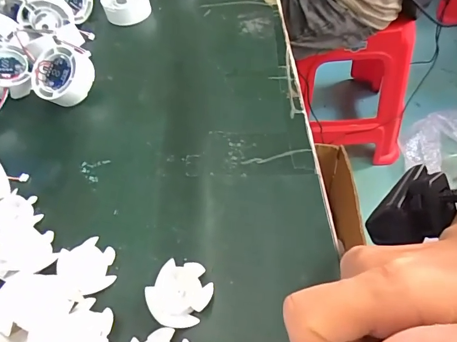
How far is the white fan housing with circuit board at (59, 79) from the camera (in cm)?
37.4
